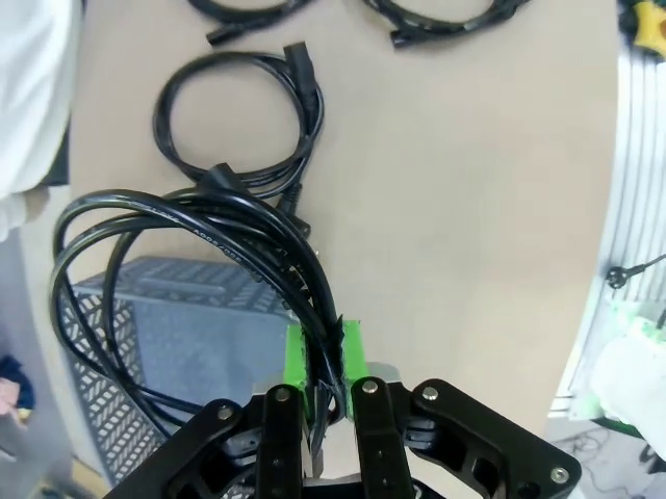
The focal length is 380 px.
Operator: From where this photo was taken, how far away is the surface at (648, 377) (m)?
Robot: 0.398 m.
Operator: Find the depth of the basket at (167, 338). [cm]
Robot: 39.6 cm.
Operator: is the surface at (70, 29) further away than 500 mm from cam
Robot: No.
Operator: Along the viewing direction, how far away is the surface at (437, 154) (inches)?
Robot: 12.9 in.
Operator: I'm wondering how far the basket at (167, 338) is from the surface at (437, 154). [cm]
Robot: 34.8 cm.
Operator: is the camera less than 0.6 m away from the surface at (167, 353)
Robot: Yes.
